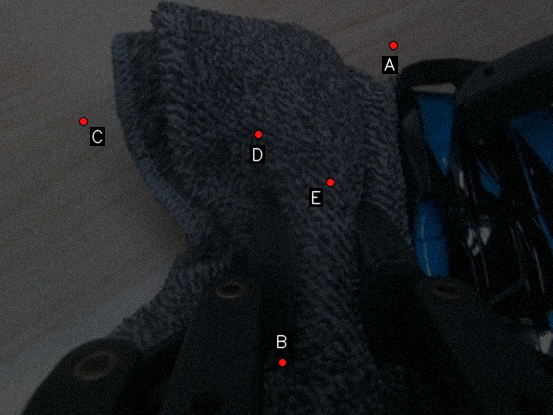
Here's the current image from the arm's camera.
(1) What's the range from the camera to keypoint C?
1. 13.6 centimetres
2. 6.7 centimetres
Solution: 1. 13.6 centimetres
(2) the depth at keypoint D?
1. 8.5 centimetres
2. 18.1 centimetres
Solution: 1. 8.5 centimetres
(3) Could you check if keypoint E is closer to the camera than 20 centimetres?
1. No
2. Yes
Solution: 2. Yes
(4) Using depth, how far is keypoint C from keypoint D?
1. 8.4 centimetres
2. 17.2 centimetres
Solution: 1. 8.4 centimetres
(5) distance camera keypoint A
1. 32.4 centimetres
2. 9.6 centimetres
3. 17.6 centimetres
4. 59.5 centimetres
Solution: 3. 17.6 centimetres
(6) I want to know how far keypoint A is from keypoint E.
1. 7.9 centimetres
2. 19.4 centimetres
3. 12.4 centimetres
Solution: 3. 12.4 centimetres
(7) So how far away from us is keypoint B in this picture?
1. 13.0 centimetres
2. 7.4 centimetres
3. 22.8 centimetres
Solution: 2. 7.4 centimetres
